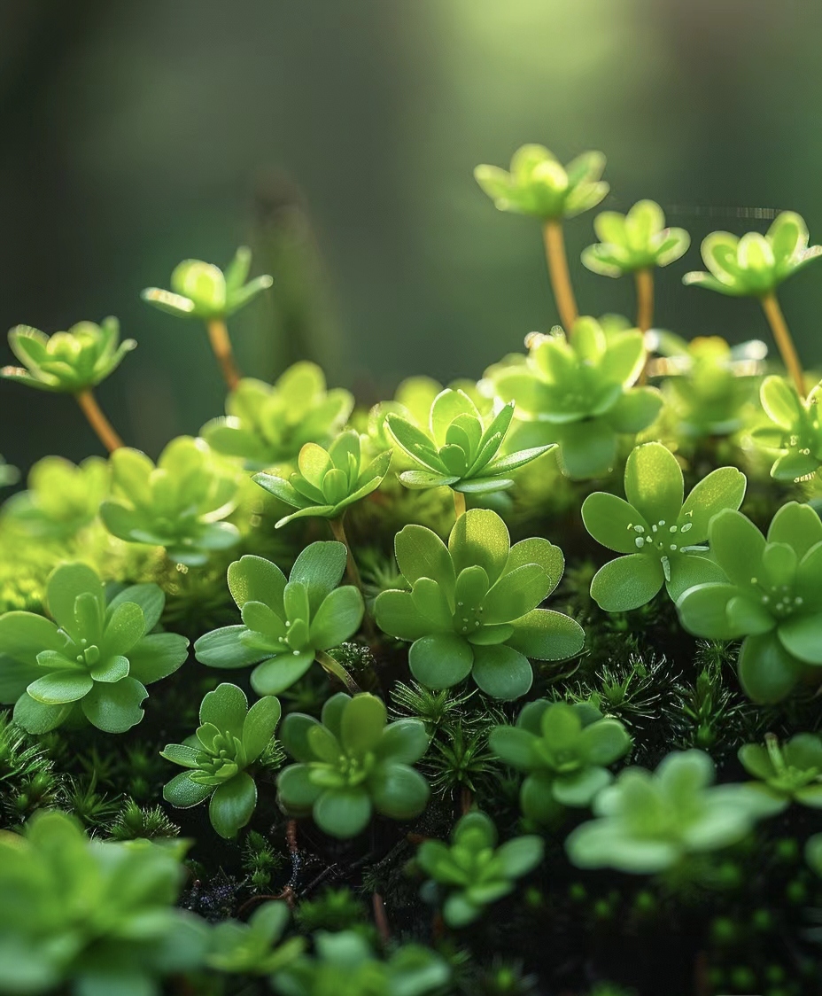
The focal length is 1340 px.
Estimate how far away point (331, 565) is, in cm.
10.2
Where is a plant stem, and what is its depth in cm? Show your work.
Location: (559, 273)
Opposite edges: (549, 218), (570, 335)
Size in the image = √((570 − 549)² + (335 − 218)²) = 119 px
Actual size ≈ 1.2 cm
Distance = focal length × actual size / size in the image = 1340 × 1.2 / 119 = 13.5 cm
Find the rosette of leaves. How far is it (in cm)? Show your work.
Location: (477, 604)
Opposite edges: (396, 556), (573, 655)
Size in the image = √((573 − 396)² + (655 − 556)²) = 203 px
Actual size ≈ 1.5 cm
Distance = focal length × actual size / size in the image = 1340 × 1.5 / 203 = 9.9 cm
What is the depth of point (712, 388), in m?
0.123
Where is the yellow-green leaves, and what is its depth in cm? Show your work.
Location: (655, 528)
Opposite edges: (602, 608), (719, 468)
Size in the image = √((719 − 602)² + (608 − 468)²) = 182 px
Actual size ≈ 1.4 cm
Distance = focal length × actual size / size in the image = 1340 × 1.4 / 182 = 10.3 cm
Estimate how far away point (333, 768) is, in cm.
9.3
